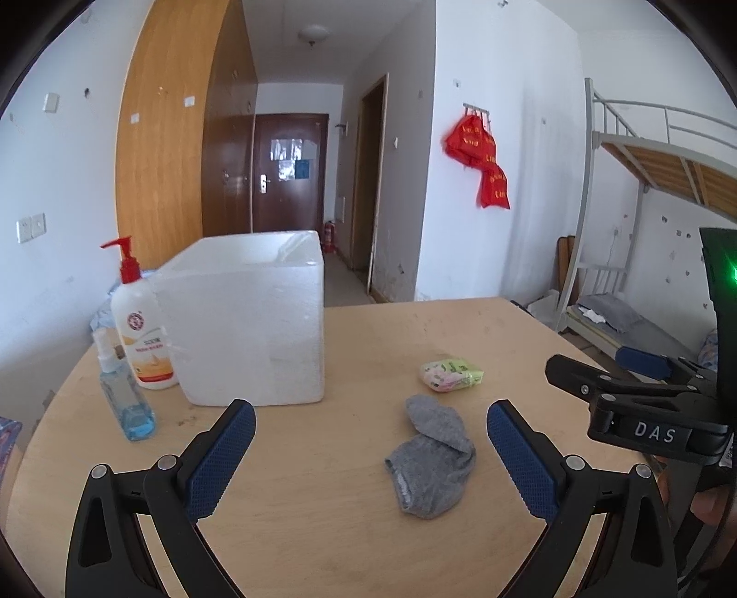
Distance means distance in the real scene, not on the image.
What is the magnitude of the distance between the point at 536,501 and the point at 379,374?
30.7 cm

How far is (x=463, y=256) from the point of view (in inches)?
68.68

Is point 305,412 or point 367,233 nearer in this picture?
point 305,412

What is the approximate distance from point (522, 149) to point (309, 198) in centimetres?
290.3

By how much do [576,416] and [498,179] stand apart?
1.617 m

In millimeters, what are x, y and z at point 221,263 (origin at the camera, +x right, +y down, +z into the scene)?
(-208, -79, 352)

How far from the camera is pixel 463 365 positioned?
371mm

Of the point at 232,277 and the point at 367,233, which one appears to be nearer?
the point at 232,277

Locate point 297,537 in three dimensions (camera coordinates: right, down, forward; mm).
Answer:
(-56, 167, 165)

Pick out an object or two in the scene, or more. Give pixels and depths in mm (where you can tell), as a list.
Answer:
- open white foam box [249, 318]: 241 mm
- wooden table [369, 341]: 437 mm
- small blue spray bottle [125, 396]
- crumpled grey sock [433, 460]: 236 mm

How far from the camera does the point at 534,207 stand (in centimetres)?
173.4

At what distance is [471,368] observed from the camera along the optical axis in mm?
363

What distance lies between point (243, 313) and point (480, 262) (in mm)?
1828

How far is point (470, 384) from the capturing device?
0.341 metres

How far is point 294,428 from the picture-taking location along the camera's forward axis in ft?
0.893

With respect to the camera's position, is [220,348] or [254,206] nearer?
[220,348]

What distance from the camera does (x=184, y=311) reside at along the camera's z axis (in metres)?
0.222

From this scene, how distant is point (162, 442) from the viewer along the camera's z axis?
219 millimetres
